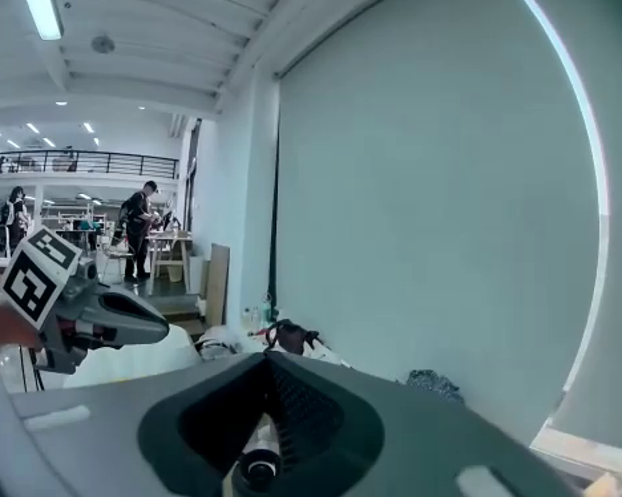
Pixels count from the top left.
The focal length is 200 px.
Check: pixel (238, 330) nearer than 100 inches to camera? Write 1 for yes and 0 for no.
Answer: 1
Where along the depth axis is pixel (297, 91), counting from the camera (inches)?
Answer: Close to 54 inches.
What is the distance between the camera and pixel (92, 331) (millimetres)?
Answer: The depth is 124 millimetres.
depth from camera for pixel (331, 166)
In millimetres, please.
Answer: Roughly 1134 millimetres from the viewpoint.
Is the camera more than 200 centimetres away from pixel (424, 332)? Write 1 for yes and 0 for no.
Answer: 0
